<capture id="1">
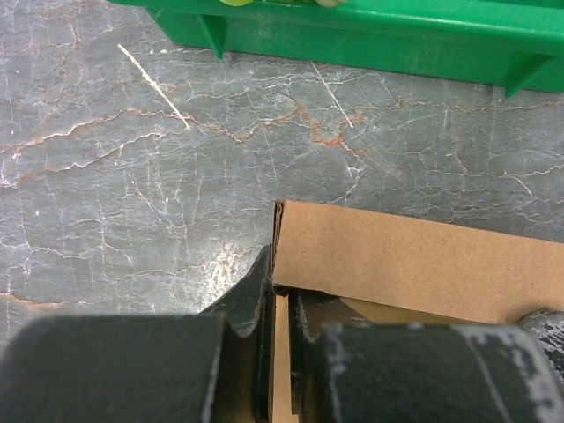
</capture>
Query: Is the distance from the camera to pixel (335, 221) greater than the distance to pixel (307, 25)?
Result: no
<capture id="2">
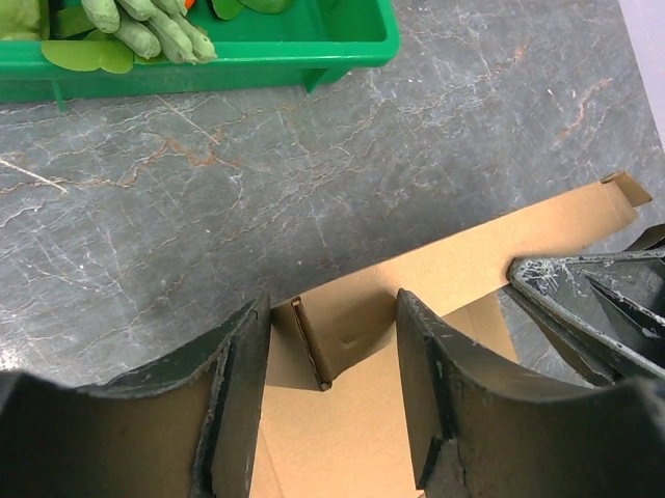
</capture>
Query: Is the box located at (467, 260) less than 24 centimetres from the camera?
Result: yes
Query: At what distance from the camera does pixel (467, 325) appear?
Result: ~33 centimetres
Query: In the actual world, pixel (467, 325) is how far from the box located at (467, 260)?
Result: ~18 centimetres
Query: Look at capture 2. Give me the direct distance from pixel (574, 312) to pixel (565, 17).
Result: ~47 centimetres
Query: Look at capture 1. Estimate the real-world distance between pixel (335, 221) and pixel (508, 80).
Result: ~14 centimetres
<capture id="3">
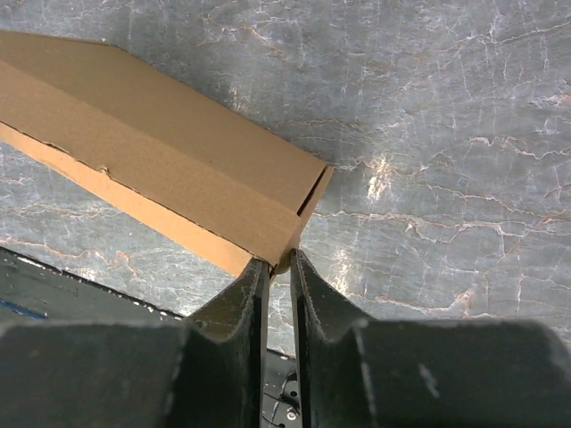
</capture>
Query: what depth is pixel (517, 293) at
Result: ~27 centimetres
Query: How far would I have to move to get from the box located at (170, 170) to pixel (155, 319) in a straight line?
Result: ~23 centimetres
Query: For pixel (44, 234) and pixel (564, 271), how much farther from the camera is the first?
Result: ~8 centimetres
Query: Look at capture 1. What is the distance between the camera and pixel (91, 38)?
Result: ~20 centimetres
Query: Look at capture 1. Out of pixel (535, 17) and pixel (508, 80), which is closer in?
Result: pixel (535, 17)
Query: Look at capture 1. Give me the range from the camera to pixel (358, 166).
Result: ~18 centimetres
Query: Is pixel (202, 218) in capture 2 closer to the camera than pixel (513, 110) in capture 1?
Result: no
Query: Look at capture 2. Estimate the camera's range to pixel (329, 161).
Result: ~30 centimetres
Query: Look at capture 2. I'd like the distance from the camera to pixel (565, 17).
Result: ~49 centimetres
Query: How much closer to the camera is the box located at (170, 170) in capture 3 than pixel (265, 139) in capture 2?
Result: 12 centimetres
